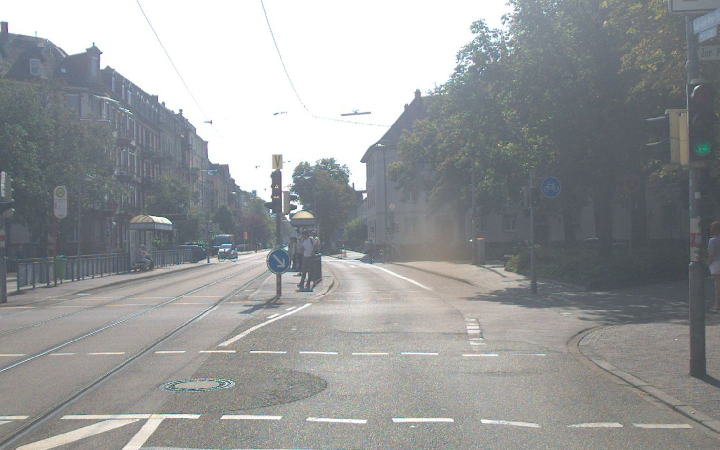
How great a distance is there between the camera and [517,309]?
670 inches

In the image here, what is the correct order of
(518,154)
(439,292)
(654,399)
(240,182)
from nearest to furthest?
(654,399)
(240,182)
(439,292)
(518,154)

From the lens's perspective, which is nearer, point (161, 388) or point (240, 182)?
point (161, 388)

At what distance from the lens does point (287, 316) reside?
52.3 ft

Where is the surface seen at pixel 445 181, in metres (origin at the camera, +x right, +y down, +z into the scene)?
(6.30, -3.02, 58.02)

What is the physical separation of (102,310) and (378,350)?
9.98 m

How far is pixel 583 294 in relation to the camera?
21.5 metres

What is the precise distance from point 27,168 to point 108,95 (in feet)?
100

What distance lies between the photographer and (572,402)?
7579mm

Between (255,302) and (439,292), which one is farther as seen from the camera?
(439,292)

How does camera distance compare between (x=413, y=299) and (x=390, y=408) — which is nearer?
(x=390, y=408)

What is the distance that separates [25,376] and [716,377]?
772 centimetres

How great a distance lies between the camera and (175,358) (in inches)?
399

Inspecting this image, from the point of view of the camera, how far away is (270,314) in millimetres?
16661

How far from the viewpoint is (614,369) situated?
9370 millimetres

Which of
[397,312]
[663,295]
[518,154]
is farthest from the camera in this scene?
[518,154]

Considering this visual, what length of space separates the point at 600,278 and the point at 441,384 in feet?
57.3

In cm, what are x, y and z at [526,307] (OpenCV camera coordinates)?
(371, 177, 1753)

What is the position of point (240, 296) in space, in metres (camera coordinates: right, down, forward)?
(-3.34, 1.92, 21.85)

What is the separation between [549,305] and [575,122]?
1041cm

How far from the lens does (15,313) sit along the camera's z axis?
59.9 feet

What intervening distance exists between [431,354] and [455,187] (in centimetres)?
4754

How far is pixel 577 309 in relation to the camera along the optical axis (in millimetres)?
17147
